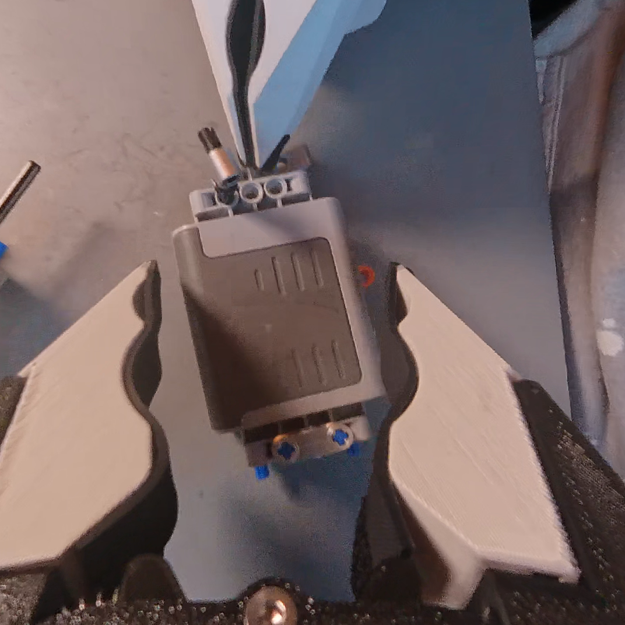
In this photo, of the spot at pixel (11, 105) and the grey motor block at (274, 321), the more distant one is the spot at pixel (11, 105).
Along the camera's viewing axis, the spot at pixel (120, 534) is 63 mm out.
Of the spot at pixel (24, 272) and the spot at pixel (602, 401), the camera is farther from the spot at pixel (602, 401).
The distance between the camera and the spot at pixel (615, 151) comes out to 182 mm.
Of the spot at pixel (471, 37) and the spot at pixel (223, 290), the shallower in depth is the spot at pixel (223, 290).
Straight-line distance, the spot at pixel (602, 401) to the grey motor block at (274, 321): 133 mm.
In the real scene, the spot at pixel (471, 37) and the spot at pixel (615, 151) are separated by 74 mm, point to point.
